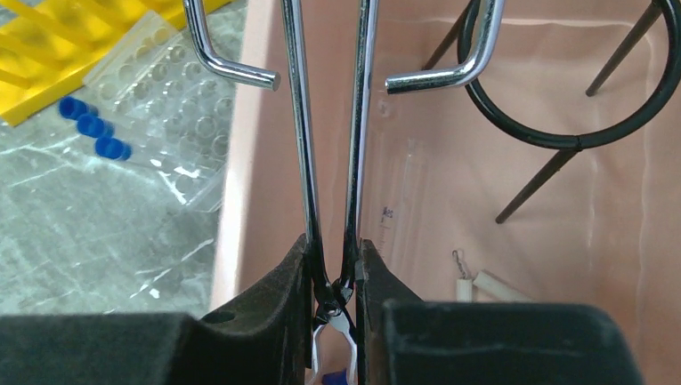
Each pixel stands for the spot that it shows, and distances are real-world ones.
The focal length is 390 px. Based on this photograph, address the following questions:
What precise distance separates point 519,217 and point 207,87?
9.88 inches

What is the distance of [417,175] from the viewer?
0.268 m

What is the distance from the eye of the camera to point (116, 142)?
8.86 inches

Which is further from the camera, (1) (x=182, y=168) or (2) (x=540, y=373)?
(1) (x=182, y=168)

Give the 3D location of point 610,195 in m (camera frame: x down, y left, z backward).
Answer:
(0.002, -0.171, -0.236)

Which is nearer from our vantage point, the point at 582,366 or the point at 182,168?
the point at 582,366

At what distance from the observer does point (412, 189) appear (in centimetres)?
26.8

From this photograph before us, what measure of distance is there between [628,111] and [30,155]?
0.454 meters

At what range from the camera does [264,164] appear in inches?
5.92

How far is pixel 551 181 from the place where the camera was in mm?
252

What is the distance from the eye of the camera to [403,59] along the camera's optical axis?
0.271 metres

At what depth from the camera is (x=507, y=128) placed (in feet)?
0.465

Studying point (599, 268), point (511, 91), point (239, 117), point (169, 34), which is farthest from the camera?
point (169, 34)

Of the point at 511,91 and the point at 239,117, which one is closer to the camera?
the point at 239,117

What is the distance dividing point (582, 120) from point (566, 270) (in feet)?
0.331

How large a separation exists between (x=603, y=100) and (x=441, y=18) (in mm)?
123

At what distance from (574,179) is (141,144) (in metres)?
0.325

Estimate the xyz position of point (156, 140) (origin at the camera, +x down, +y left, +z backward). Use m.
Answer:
(-0.042, 0.147, -0.314)

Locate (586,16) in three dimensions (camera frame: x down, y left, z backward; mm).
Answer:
(-101, -141, -216)

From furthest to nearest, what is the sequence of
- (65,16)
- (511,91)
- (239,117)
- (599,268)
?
1. (65,16)
2. (511,91)
3. (599,268)
4. (239,117)

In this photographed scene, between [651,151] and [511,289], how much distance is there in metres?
0.114

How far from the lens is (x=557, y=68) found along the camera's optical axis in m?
0.255

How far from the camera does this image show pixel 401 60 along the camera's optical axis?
0.272 meters
